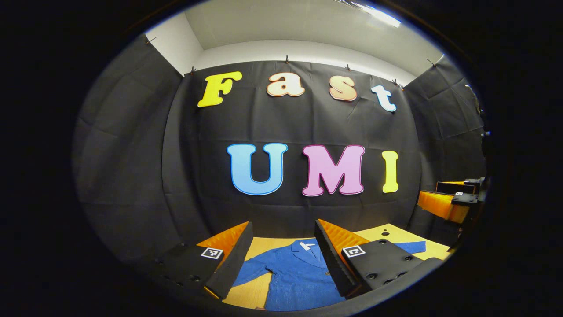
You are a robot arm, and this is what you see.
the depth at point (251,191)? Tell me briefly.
About 76.0 cm from the camera.

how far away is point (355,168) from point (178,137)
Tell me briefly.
About 112.9 cm, straight-line.

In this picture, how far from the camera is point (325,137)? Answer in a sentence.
Point (325,137) sits about 74.6 cm away.

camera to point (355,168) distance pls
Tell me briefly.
About 73.0 cm.

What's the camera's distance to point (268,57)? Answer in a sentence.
The depth is 75.4 cm.

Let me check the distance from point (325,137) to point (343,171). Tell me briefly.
~24.3 cm

